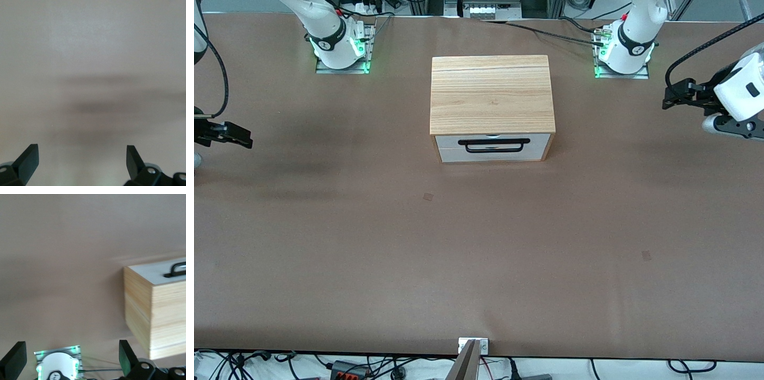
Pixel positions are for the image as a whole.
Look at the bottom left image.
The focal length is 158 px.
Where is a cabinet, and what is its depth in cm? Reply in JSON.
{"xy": [171, 314], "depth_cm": 44.6}
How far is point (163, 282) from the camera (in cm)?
42.6
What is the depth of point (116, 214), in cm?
51.5
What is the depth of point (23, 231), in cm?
49.4
